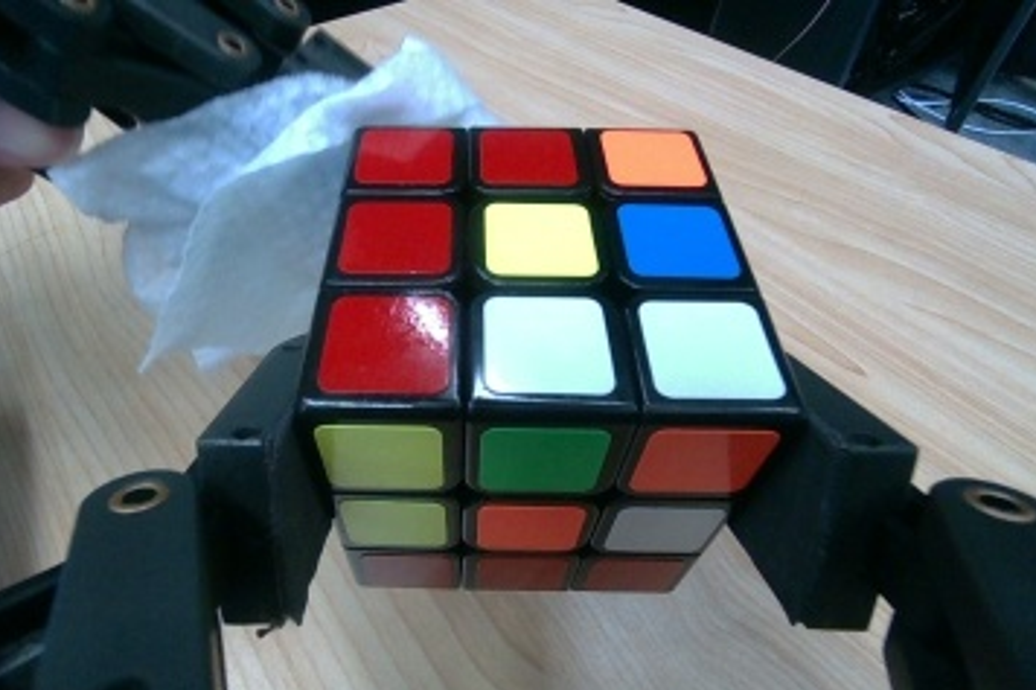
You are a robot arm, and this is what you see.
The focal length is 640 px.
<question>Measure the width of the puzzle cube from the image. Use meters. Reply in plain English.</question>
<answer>The puzzle cube has a width of 0.049 m.</answer>
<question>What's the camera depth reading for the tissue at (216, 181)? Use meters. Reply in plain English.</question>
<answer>The distance between the lens and the tissue at (216, 181) is 0.109 m.</answer>
